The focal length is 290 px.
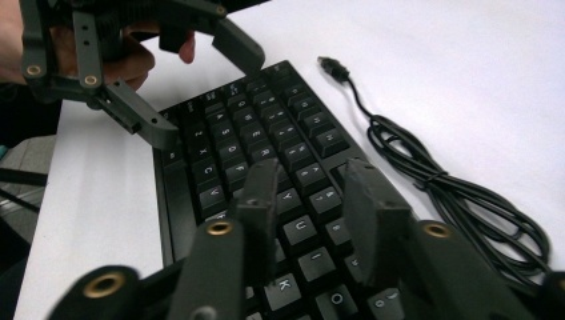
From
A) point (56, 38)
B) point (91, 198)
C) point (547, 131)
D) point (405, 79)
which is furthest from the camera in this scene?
point (405, 79)

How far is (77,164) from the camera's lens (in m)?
0.24

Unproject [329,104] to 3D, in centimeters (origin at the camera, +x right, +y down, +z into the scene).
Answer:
(3.9, -4.5, 23.6)

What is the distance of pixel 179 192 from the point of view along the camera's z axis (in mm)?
179

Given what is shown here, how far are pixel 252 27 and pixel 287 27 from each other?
4.5 cm

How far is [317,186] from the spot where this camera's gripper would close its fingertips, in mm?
52

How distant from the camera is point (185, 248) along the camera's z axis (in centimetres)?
15.2

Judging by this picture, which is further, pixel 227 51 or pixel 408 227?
pixel 227 51

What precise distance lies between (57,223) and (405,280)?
9.14 inches

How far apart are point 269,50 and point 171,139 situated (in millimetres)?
191

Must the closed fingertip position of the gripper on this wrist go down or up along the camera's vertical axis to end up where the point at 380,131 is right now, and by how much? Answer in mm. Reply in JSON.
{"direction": "up", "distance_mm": 26}

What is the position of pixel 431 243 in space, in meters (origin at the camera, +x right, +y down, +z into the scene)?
(0.033, 0.018, 0.064)

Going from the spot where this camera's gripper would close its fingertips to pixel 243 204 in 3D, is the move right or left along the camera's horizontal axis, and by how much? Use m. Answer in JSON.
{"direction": "left", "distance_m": 0.019}

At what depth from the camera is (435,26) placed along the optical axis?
0.28 metres

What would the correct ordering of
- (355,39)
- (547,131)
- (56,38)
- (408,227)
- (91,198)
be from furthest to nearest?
(355,39) → (91,198) → (547,131) → (56,38) → (408,227)

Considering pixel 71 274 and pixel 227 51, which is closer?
pixel 71 274

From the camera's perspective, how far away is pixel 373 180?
8.7cm

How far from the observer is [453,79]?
228mm

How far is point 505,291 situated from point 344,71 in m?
0.21

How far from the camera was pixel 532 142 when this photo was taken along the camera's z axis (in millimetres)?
179

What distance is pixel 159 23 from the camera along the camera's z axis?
7.83 inches

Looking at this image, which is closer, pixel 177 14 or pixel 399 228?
pixel 399 228

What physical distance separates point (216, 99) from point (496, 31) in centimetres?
25.5

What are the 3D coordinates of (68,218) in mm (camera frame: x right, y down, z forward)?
(-152, 41, 205)

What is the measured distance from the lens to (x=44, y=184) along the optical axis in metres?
1.11

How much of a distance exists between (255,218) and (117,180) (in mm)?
189

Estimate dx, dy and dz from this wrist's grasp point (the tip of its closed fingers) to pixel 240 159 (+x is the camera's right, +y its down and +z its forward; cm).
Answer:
(-3.6, -0.7, 7.4)
